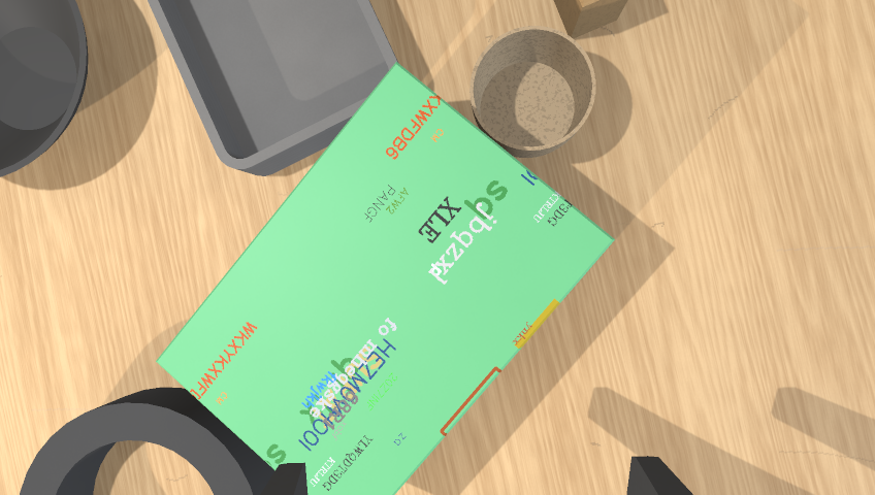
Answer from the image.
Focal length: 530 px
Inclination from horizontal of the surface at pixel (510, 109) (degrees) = 0
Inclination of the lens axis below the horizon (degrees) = 84
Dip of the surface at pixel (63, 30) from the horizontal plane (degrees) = 45
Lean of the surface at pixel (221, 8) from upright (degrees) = 90
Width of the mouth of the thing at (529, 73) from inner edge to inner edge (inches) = 1.7
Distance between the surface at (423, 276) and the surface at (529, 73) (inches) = 4.1
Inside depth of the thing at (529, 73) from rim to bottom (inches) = 1.1
